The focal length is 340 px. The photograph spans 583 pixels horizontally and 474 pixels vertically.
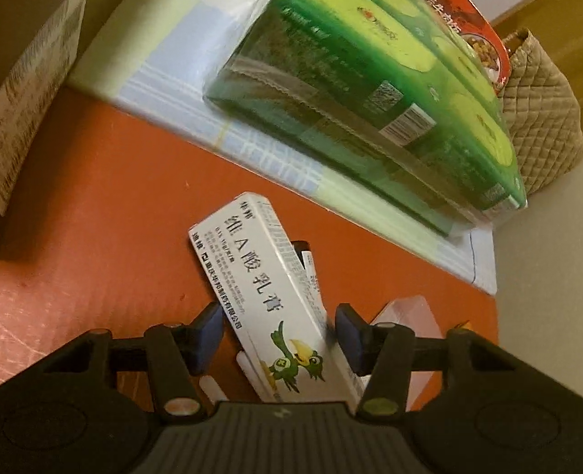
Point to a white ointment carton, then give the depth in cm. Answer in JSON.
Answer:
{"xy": [267, 288], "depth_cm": 14.7}

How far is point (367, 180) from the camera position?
258 mm

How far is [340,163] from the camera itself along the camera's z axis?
0.25 meters

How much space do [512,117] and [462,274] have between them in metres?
0.45

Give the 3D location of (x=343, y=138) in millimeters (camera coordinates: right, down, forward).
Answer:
(35, -66, 219)

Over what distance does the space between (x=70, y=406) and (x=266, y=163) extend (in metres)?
0.19

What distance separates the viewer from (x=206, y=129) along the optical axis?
203mm

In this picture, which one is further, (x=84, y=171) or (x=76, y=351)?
(x=84, y=171)

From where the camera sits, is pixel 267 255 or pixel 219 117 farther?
pixel 219 117

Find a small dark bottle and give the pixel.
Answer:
(301, 251)

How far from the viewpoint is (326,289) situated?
0.727 feet

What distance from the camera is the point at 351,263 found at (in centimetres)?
24.1

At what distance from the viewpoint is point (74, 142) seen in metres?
0.15

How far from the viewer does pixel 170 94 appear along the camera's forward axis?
0.638 feet

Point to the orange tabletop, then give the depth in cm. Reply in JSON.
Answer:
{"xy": [119, 229], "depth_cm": 15.7}

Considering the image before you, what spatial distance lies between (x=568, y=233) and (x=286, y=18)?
886 mm

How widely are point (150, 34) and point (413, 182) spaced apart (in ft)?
0.74

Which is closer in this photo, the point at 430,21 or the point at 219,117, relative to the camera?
the point at 219,117

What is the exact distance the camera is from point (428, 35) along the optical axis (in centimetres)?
23.6

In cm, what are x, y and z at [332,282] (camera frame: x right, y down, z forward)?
(2.7, 3.1, 22.6)
